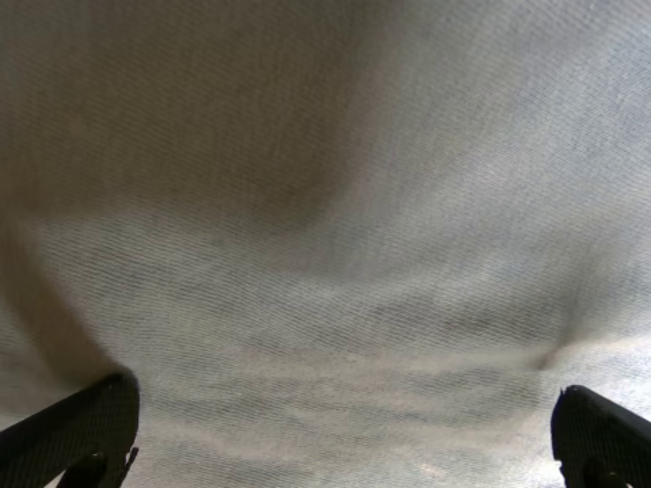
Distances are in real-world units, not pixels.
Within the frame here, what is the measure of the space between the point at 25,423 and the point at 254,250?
4.6cm

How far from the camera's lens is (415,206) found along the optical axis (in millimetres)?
81

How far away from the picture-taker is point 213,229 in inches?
3.24

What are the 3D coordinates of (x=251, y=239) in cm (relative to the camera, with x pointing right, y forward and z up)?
(-1.4, 8.3, 0.1)

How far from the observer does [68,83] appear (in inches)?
2.74

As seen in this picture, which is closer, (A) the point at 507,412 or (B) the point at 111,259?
(B) the point at 111,259

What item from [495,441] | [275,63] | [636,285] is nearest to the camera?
[275,63]

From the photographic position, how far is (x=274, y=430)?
11.0 centimetres

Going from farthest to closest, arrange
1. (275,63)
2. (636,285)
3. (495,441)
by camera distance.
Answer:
1. (495,441)
2. (636,285)
3. (275,63)

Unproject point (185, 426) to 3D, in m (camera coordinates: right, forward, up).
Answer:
(-0.034, 0.108, -0.044)

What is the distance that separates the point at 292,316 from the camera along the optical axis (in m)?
0.093

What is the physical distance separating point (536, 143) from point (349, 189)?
34 mm

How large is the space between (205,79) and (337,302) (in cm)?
4.8

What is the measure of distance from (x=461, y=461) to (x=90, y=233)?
108 mm

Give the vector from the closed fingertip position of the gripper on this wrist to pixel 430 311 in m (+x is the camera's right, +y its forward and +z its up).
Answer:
(0.018, -0.002, 0.020)

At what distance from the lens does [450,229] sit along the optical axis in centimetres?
8.4

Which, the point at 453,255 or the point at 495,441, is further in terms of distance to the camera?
the point at 495,441

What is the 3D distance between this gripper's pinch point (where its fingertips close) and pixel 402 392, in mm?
17

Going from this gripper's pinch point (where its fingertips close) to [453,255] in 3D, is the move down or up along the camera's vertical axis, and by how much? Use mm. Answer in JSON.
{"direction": "up", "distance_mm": 32}

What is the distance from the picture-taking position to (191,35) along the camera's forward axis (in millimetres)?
66

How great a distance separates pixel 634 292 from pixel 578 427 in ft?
0.107

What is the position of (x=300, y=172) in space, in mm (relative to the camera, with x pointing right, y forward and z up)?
(-4, 77, 12)

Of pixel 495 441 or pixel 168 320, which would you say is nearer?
pixel 168 320

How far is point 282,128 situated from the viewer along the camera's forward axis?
2.88 inches

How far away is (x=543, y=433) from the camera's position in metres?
0.115

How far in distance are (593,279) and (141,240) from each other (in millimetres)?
92

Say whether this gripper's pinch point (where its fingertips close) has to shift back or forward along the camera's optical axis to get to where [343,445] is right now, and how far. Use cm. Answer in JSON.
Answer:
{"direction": "forward", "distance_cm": 1.9}
